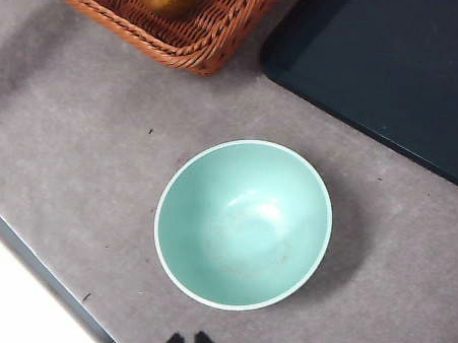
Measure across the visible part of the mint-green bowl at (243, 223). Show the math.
True size ≈ 12.1 cm
Edge pixels: (154, 225), (331, 225)
Size in the image = 331 - 154 = 177 px
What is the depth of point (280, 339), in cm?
33.2
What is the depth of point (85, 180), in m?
0.425
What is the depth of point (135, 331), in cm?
36.7
